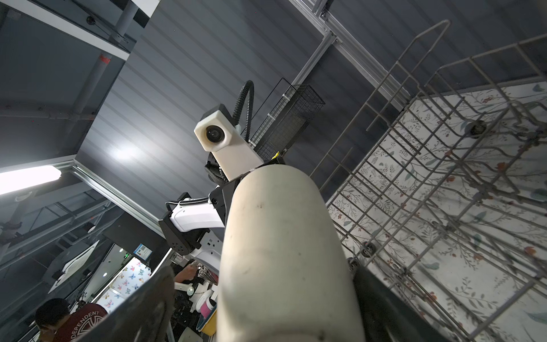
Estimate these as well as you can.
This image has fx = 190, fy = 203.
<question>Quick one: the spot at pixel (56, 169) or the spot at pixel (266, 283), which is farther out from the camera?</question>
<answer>the spot at pixel (56, 169)</answer>
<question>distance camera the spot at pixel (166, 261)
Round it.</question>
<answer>roughly 1.01 m</answer>
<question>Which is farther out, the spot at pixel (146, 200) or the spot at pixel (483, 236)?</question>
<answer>the spot at pixel (146, 200)</answer>
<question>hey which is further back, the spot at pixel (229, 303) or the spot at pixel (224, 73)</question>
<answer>the spot at pixel (224, 73)</answer>
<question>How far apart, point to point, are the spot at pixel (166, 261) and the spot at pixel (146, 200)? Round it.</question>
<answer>roughly 0.37 m</answer>
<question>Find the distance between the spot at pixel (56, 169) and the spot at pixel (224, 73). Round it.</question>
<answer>roughly 0.69 m</answer>
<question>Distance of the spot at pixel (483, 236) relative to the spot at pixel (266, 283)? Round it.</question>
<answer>roughly 0.43 m</answer>
